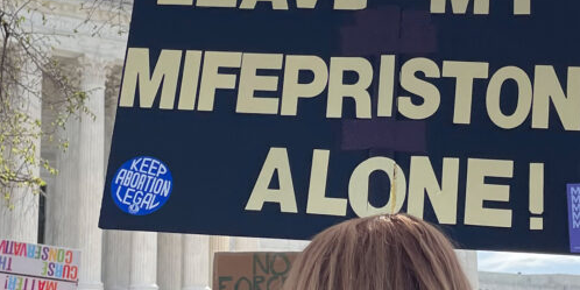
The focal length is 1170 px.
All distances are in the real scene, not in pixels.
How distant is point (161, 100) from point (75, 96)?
7641mm

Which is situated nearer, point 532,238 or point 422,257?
point 422,257

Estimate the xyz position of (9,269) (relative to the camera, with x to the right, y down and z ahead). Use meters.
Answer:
(-3.26, 1.45, 13.57)

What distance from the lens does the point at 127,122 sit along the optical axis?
494 centimetres

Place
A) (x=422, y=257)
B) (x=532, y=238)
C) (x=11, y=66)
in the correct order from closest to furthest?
(x=422, y=257) < (x=532, y=238) < (x=11, y=66)

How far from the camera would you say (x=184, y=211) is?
15.7 feet

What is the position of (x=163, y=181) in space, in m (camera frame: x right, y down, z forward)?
(-0.53, 0.15, 4.87)

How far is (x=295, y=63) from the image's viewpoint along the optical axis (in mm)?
4943

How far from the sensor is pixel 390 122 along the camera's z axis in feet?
15.4

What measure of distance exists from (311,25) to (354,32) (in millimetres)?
201

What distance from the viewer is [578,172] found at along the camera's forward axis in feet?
15.2

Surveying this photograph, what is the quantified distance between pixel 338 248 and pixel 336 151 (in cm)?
276

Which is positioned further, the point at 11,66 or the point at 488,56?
the point at 11,66

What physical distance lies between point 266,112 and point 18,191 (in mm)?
37994

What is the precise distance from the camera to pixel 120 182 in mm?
4768

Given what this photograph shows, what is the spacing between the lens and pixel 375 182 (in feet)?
15.2

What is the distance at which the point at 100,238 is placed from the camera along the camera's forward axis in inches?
1854

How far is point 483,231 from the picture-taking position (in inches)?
180

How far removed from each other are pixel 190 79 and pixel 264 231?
2.55 ft

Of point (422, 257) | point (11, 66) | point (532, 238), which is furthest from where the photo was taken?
point (11, 66)

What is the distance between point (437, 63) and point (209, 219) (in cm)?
113

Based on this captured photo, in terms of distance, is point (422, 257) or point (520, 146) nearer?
point (422, 257)

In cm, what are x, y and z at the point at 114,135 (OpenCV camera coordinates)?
(-74, -4, 494)
